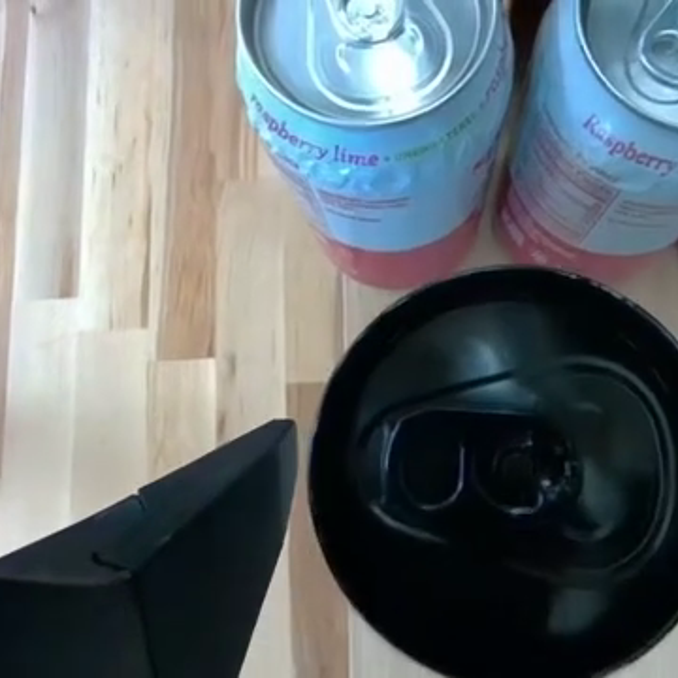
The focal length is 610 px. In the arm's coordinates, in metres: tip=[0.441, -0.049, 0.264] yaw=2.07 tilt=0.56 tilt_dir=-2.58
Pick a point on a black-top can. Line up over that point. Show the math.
Black-top can: at (518, 462)
Going straight down, the gripper lands at: (485, 449)
Error right in the picture ≈ 0.003 m
Error up in the picture ≈ -0.003 m
Picture right, in the arm's axes = (cos(yaw), sin(yaw)) = (cos(2.07), sin(2.07)) = (-0.479, 0.878)
Picture up, in the arm's axes = (-sin(yaw), cos(yaw)) = (-0.878, -0.479)
Move = error right × picture right + error up × picture up = 0.003 × (-0.479, 0.878) + (-0.003) × (-0.878, -0.479) = (0.001, 0.004) m
Target = tip + move = (0.441, -0.049) + (0.001, 0.004) = (0.442, -0.045) m
Length of the move = √(0.001² + 0.004²) = 0.004 m
Already lined up (within 0.02 m)? 0.004 < 0.02, so yes
